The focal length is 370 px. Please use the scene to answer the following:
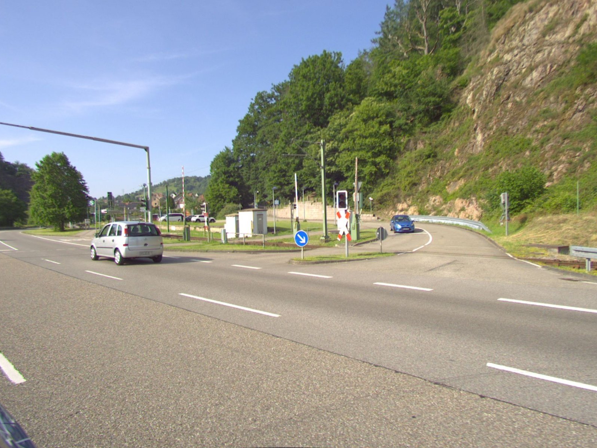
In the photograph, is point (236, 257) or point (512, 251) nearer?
point (236, 257)

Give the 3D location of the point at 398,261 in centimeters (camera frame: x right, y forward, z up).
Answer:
(375, 1406, -135)

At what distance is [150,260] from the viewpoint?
1407 cm

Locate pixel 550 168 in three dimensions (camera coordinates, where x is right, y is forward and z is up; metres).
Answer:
(20.78, 31.36, 4.47)

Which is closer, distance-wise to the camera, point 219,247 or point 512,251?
point 512,251

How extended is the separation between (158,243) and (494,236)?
67.2 feet

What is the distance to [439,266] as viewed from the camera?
1273cm

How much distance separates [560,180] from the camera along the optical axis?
30.1 m

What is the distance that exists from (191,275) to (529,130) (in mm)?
38668

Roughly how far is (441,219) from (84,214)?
6693 centimetres

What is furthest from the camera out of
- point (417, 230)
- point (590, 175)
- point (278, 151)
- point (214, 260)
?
point (278, 151)

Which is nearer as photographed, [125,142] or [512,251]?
[512,251]

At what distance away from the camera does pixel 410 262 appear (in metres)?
13.6

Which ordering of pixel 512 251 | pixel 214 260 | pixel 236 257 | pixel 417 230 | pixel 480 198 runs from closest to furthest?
pixel 214 260 → pixel 236 257 → pixel 512 251 → pixel 417 230 → pixel 480 198

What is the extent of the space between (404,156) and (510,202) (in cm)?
2969

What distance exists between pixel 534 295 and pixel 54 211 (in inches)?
3105

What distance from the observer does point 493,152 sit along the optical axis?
130 feet

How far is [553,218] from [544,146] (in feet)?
50.6

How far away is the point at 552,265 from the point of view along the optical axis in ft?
40.2

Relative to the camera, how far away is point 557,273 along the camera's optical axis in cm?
1101

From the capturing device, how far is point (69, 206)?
6970 centimetres

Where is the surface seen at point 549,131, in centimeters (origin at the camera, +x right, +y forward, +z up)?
(2345, 3548, 836)

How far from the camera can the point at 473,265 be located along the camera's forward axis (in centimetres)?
1272
